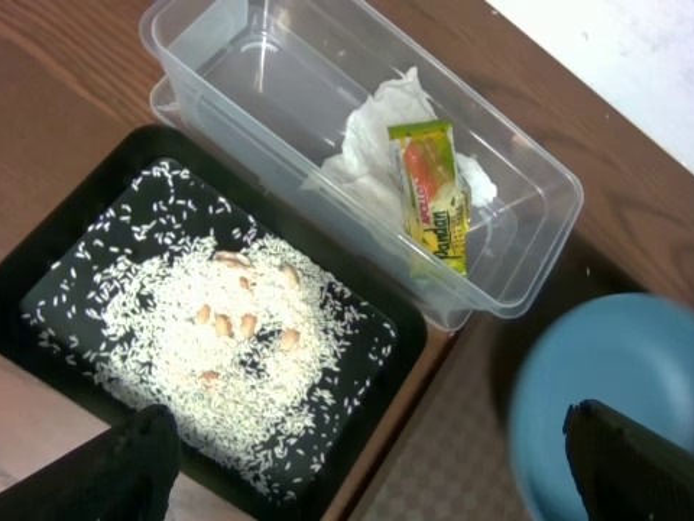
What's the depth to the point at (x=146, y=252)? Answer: 369 mm.
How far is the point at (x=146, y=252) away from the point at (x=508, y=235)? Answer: 304 mm.
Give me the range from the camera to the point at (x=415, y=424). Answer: 392 mm.
